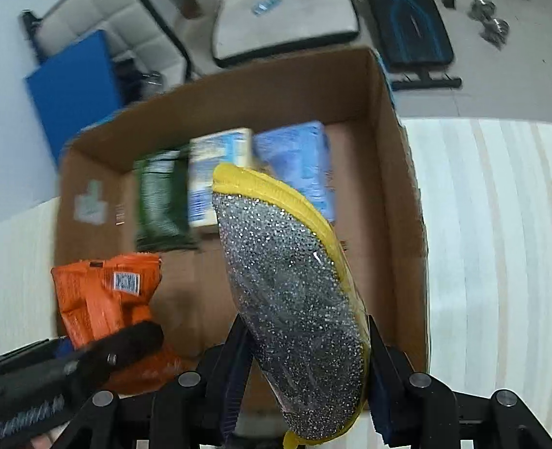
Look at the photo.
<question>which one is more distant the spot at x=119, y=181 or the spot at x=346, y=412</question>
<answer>The spot at x=119, y=181 lies farther out.</answer>
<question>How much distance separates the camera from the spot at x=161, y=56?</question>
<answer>I'd say 29.3 inches.</answer>
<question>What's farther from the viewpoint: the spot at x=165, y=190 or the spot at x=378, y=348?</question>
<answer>The more distant is the spot at x=165, y=190.</answer>
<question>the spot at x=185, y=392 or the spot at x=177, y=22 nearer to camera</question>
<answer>Closer: the spot at x=185, y=392</answer>
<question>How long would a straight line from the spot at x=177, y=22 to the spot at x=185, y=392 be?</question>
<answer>Roughly 70.4 inches.</answer>
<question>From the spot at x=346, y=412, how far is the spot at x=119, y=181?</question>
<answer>~14.3 inches</answer>
